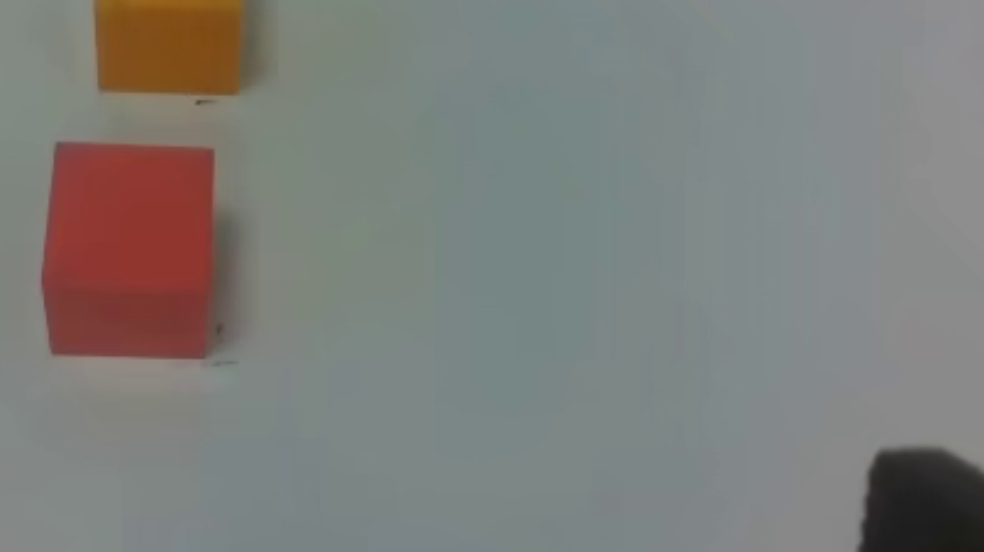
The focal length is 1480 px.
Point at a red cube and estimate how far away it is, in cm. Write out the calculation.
Position in the image: (128, 235)
Endpoints: (124, 356), (133, 148)
Apparent size = sqrt((133 - 124)^2 + (356 - 148)^2) = 208 px
True size: about 5.4 cm
Distance = focal length * true size / apparent size = 1480 * 5.4 / 208 = 38.4 cm
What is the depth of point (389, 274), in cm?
41.3
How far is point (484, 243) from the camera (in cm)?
42.2
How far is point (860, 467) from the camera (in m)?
0.389
